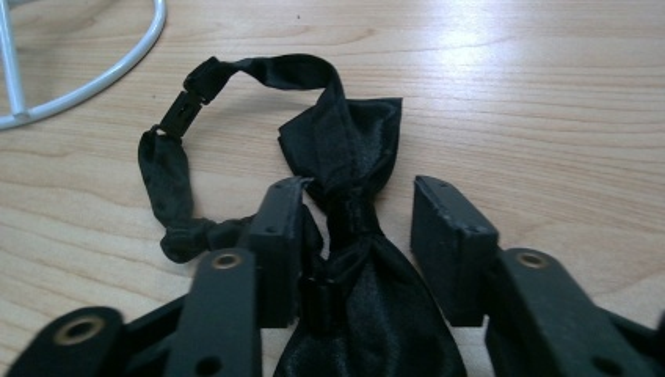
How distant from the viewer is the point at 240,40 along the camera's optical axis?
0.585 feet

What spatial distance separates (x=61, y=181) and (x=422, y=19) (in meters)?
0.181

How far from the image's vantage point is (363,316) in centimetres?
7.5

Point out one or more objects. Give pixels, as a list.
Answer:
- black bow tie (345, 142)

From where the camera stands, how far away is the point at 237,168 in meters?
0.134

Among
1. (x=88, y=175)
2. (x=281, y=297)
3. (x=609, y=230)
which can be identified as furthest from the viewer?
(x=88, y=175)

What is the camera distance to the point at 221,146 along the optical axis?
0.461 ft

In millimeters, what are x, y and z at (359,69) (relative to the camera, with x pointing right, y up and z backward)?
(13, 55, -157)

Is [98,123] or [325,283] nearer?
[325,283]

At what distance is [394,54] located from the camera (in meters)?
0.161

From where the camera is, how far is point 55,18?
0.207m

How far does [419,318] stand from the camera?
75 mm

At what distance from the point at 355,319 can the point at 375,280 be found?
1.0 cm

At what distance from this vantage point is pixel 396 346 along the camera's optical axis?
0.234ft

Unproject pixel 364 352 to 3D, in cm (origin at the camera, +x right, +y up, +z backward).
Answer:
(0.7, -3.4, -7.1)

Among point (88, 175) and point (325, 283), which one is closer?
point (325, 283)

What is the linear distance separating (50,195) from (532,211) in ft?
0.595

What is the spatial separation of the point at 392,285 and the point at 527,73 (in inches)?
4.76
